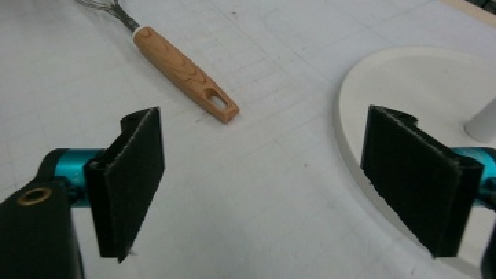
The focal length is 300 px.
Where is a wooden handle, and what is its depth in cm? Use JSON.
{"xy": [162, 54], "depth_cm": 24.8}
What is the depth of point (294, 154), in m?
0.215
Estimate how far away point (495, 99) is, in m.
0.200
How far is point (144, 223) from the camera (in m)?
0.179
